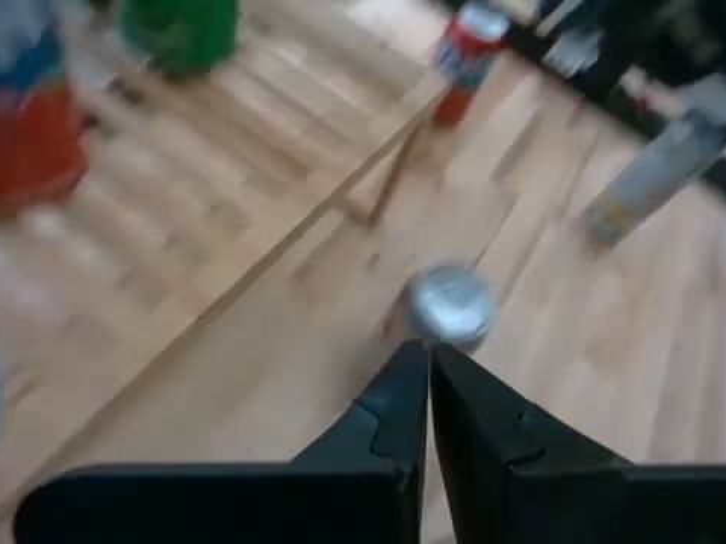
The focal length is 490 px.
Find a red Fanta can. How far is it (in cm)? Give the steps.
Pixel: (472, 43)
Edge pixels: (437, 49), (486, 77)
Size in pixels = √((486 − 437)² + (77 − 49)²) = 56 px
True size ≈ 6.1 cm
Distance from the camera = focal length × true size ÷ size in pixels = 490 × 6.1 ÷ 56 = 53.4 cm
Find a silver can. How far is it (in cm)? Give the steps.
Pixel: (442, 310)
Edge pixels: (389, 309), (495, 309)
Size in pixels = 495 − 389 = 106 px
True size ≈ 6.9 cm
Distance from the camera = focal length × true size ÷ size in pixels = 490 × 6.9 ÷ 106 = 31.9 cm
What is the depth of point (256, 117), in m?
0.278
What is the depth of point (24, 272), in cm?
19.3
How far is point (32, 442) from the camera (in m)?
0.165
